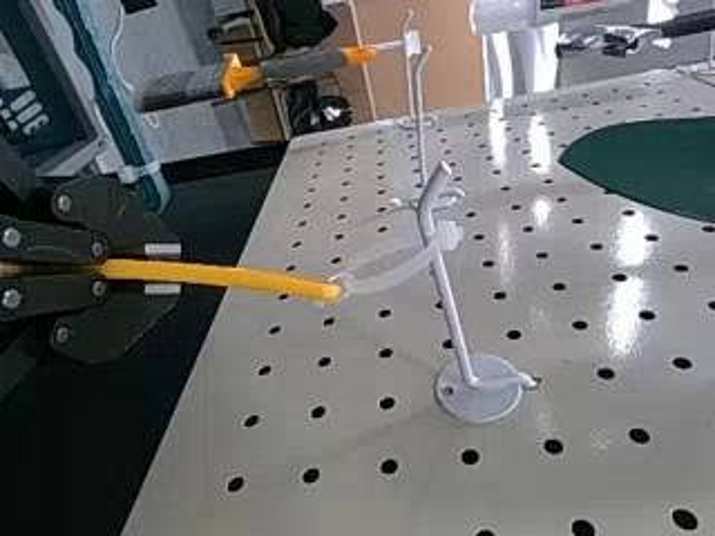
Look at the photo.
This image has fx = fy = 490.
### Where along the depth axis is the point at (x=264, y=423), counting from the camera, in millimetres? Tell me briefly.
About 208 millimetres from the camera.

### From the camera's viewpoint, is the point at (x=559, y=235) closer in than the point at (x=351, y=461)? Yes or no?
no

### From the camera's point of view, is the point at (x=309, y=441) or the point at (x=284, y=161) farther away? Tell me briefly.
Farther: the point at (x=284, y=161)

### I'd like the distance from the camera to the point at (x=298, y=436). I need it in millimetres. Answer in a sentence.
It's 198 millimetres away.

